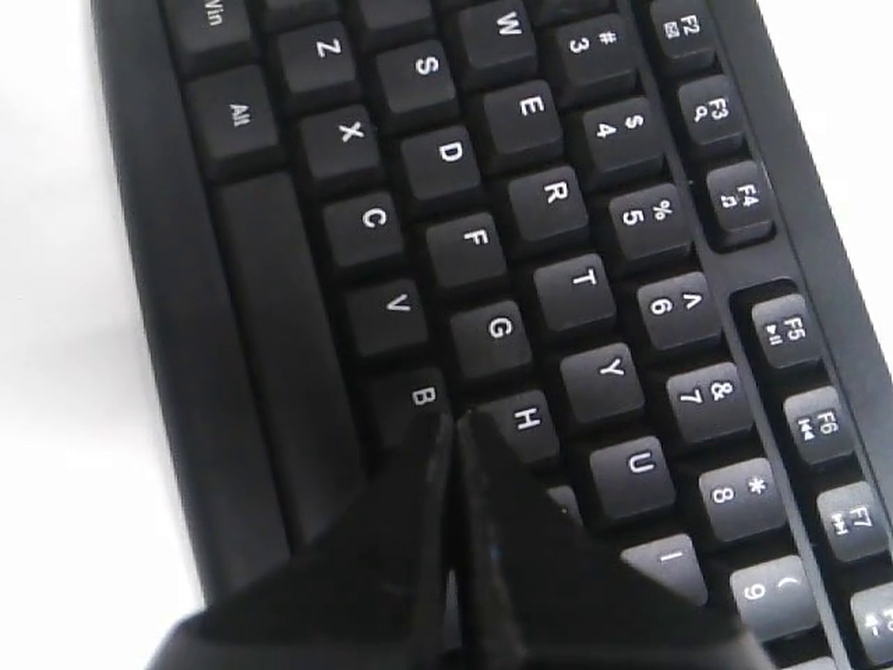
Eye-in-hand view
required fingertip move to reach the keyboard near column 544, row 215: right: 1.9cm; up: 4.2cm; forward: 3.8cm
